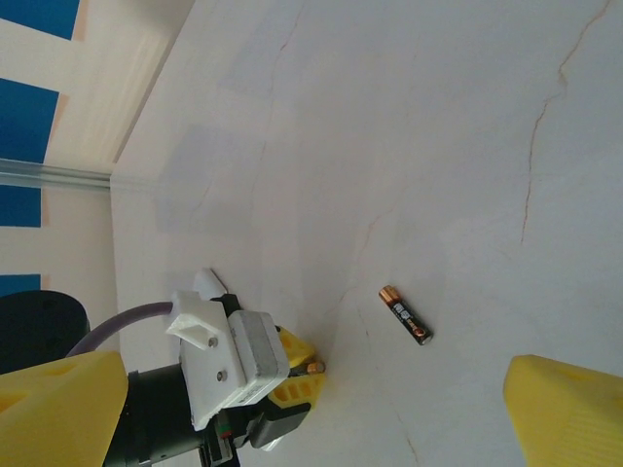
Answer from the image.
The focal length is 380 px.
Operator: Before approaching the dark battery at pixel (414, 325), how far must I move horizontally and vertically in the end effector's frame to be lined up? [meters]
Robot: It's 0.061 meters to the right and 0.083 meters down in the gripper's frame.
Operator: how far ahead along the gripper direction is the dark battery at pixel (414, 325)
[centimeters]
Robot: Approx. 11.5 centimeters.
